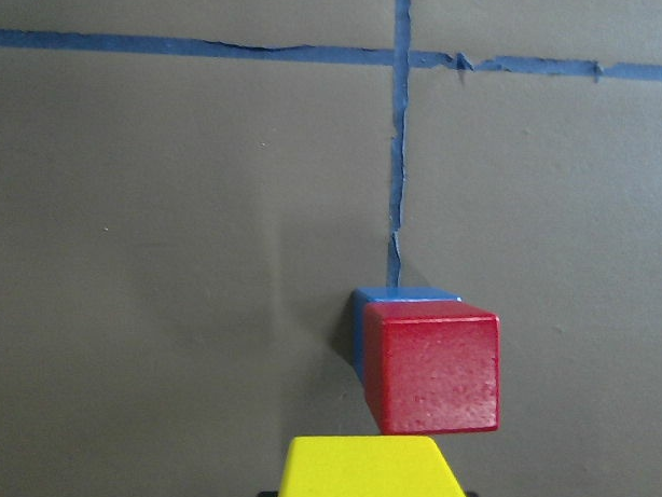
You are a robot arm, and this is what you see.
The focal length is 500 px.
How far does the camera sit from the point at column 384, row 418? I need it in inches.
7.7in.
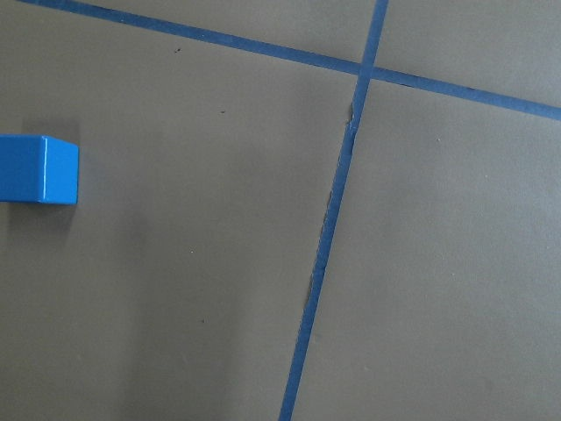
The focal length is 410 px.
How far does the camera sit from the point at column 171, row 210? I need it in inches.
13.5in.
